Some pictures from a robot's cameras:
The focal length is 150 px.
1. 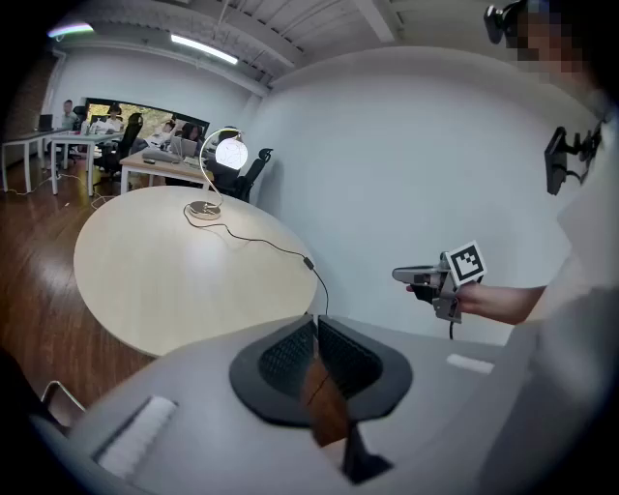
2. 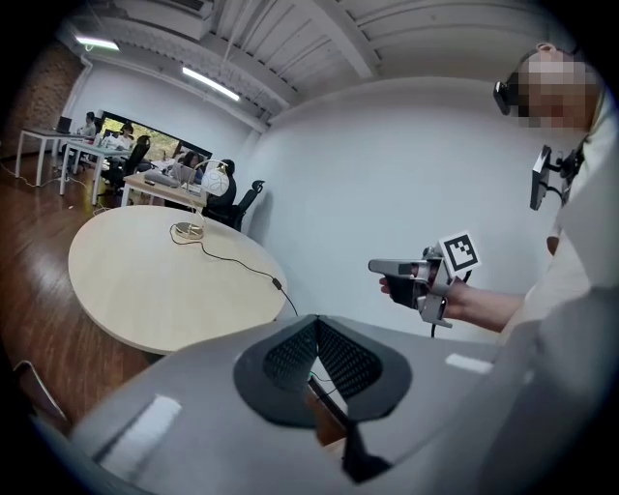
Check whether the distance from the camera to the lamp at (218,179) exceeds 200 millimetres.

yes

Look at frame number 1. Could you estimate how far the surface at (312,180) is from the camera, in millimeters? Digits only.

1238

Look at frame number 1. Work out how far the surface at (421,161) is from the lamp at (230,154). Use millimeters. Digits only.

1004

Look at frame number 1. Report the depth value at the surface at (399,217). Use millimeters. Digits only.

780

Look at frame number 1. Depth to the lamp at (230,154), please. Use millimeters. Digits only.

459

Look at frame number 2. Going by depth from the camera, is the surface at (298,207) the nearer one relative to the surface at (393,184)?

no

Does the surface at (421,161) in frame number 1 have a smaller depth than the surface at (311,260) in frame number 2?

yes

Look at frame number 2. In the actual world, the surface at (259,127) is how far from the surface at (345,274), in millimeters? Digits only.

3777

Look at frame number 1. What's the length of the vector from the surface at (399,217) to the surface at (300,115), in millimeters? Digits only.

1684

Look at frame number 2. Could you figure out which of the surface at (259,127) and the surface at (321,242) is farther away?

surface at (259,127)

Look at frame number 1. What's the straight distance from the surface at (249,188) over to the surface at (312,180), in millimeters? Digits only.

811

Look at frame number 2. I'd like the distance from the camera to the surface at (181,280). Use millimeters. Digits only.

369

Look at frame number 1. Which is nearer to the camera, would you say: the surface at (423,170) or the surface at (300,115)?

surface at (423,170)

